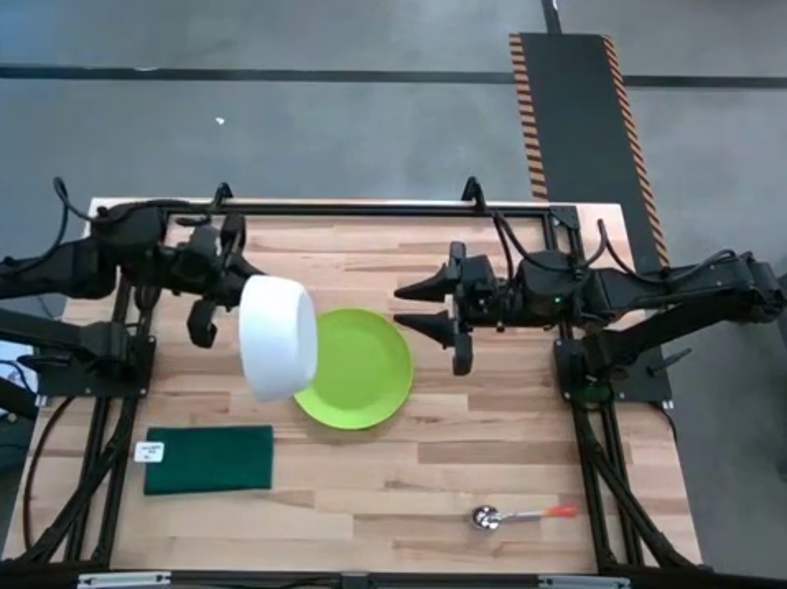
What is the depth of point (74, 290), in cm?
67.6
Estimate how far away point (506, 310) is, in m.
0.66
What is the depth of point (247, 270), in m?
0.69
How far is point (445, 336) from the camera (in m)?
0.66
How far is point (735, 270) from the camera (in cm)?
65.5
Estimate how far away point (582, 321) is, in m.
0.64
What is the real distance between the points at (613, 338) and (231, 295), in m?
0.64
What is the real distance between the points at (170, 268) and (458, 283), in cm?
37.3
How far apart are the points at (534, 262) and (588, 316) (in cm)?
10.7
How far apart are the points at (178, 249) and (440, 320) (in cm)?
34.9
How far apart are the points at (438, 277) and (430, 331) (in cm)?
7.3
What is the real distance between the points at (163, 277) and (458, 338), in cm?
38.0
